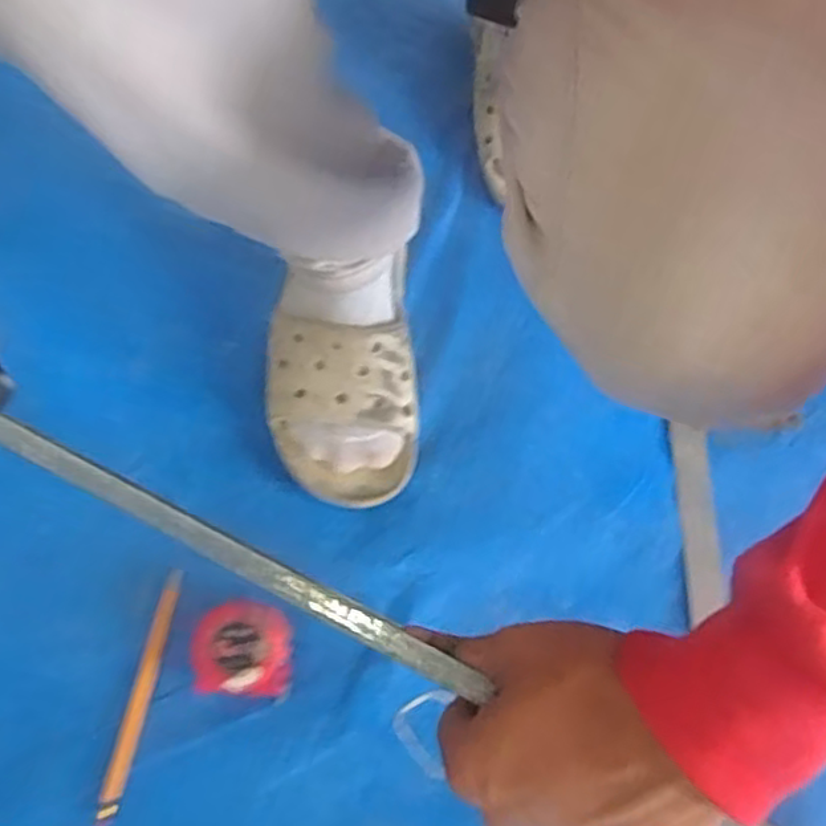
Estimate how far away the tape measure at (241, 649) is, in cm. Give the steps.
Endpoints: (189, 649), (292, 649)
True span ≈ 7.1 cm
Span in the image = 292 - 189 = 103 px
Focal length ≈ 810 px
Distance = focal length × true span / span in the image = 810 × 7.1 / 103 = 55.8 cm
